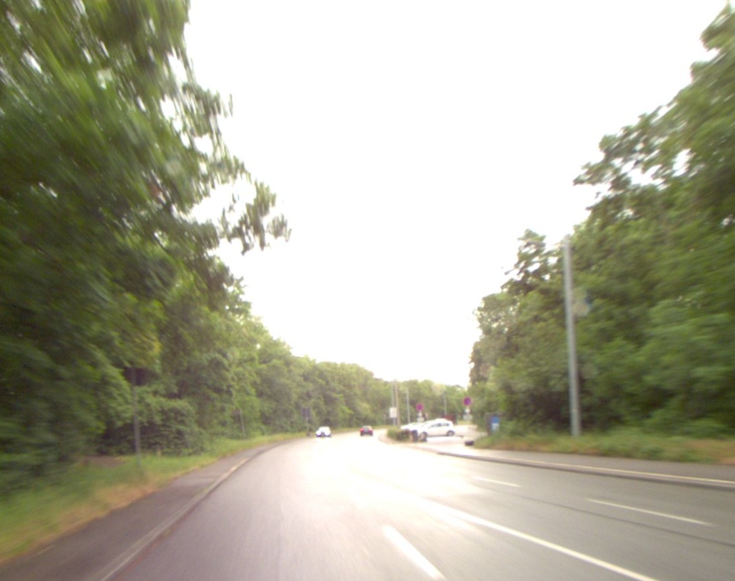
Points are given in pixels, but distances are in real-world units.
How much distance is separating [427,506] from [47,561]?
24.0ft

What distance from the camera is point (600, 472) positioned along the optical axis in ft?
60.5

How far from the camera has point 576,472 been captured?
1902 cm

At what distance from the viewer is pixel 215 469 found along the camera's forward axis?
21852 mm

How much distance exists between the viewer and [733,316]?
24760mm

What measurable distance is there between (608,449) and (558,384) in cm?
863

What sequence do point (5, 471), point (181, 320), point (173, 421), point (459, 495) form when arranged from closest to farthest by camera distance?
point (5, 471), point (459, 495), point (181, 320), point (173, 421)

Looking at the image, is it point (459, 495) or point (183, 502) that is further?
point (459, 495)

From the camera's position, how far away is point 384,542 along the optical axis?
27.4ft

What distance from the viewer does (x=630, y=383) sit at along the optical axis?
79.9 feet

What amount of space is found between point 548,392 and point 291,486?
17729 mm

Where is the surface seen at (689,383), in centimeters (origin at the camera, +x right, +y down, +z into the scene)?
(988, 305, 2119)

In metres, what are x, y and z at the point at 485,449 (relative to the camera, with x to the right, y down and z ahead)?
(6.06, 8.43, 33.67)

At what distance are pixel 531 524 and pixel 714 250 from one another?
18.3m

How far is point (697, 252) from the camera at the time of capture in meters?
24.3

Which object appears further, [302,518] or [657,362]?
[657,362]

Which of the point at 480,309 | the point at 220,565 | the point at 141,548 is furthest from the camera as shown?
the point at 480,309

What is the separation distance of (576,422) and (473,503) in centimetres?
1621

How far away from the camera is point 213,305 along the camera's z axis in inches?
623

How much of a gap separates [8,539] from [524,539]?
6646mm

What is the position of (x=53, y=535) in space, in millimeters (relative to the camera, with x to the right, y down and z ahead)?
(-4291, 3265, 7696)

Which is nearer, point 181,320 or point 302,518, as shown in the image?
point 302,518

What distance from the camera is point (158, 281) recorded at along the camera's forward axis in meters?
10.7
